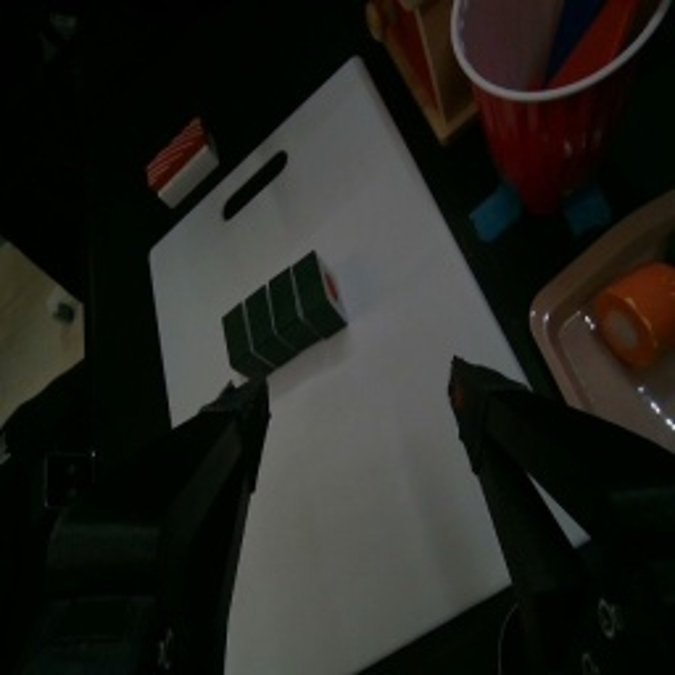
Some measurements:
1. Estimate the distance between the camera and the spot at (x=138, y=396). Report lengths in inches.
17.1in
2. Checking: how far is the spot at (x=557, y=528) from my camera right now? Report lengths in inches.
4.3in
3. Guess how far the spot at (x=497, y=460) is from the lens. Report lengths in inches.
4.7in
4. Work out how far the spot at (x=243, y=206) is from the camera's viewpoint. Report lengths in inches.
17.1in
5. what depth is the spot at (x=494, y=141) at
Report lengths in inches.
9.8in
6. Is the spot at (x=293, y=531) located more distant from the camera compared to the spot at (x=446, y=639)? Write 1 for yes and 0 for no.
1
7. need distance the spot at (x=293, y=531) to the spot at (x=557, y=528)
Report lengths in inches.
9.3in
